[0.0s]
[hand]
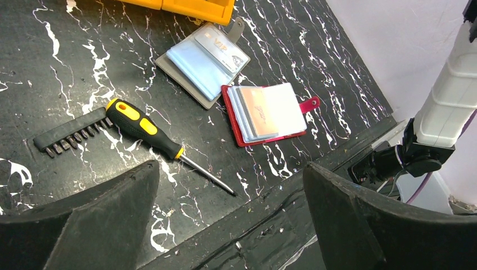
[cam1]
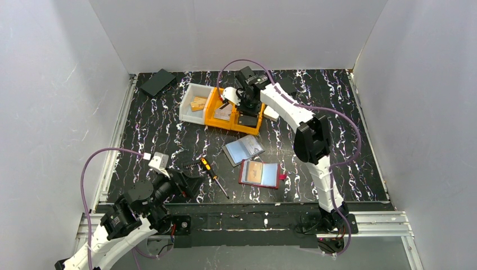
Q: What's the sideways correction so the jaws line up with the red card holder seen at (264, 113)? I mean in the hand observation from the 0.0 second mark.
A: Right by 5.5 centimetres.
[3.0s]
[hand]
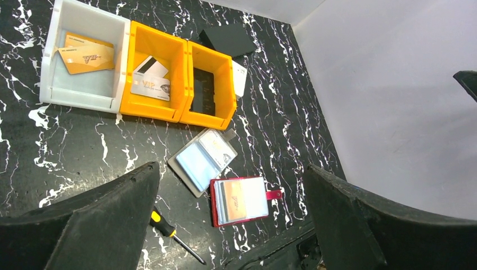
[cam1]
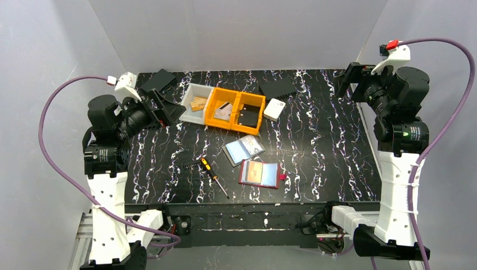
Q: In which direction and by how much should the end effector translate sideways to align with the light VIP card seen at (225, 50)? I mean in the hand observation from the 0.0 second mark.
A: Left by 1.3 centimetres.
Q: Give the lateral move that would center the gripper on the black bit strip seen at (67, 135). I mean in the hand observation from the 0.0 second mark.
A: Left by 17.6 centimetres.
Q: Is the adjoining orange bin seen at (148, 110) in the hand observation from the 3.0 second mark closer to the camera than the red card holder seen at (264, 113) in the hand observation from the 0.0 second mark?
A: No.
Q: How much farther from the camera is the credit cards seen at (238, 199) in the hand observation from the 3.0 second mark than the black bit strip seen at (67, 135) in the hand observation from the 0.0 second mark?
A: 31.3 centimetres.
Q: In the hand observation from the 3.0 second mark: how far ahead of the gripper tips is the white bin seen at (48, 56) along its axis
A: About 25.6 centimetres.
